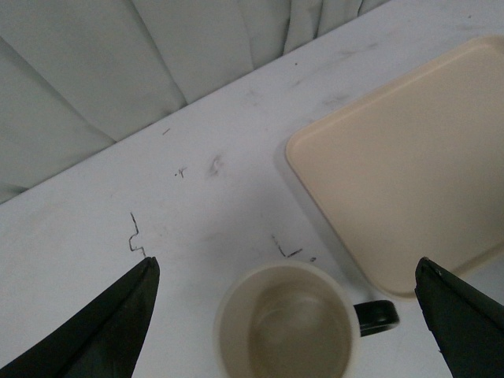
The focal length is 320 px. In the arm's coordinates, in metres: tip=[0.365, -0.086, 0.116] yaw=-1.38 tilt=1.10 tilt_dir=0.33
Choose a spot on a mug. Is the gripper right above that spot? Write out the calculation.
Mug: pixel (288, 331)
Where the gripper would land: (316, 341)
Error right in the image ≈ -0.025 m
Error up in the image ≈ 0.009 m
Image right, in the arm's axes = (cos(yaw), sin(yaw)) = (cos(-1.38), sin(-1.38)) = (0.190, -0.982)
Image up, in the arm's axes = (-sin(yaw), cos(yaw)) = (0.982, 0.190)
Move = error right × image right + error up × image up = -0.025 × (0.190, -0.982) + 0.009 × (0.982, 0.190) = (0.004, 0.026) m
Goal = tip + move = (0.365, -0.086) + (0.004, 0.026) = (0.369, -0.060) m
Length of the move = √(0.004² + 0.026²) = 0.026 m
Lined up (within 0.02 m)? 0.026 ≥ 0.02, so no
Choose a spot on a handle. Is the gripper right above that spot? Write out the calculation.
Handle: pixel (377, 315)
Where the gripper would land: (316, 341)
Error right in the image ≈ 0.044 m
Error up in the image ≈ 0.007 m
Image right, in the arm's axes = (cos(yaw), sin(yaw)) = (cos(-1.38), sin(-1.38)) = (0.190, -0.982)
Image up, in the arm's axes = (-sin(yaw), cos(yaw)) = (0.982, 0.190)
Move = error right × image right + error up × image up = 0.044 × (0.190, -0.982) + 0.007 × (0.982, 0.190) = (0.015, -0.042) m
Goal = tip + move = (0.365, -0.086) + (0.015, -0.042) = (0.380, -0.128) m
Length of the move = √(0.015² + (-0.042)²) = 0.045 m
Lined up (within 0.02 m)? 0.045 ≥ 0.02, so no
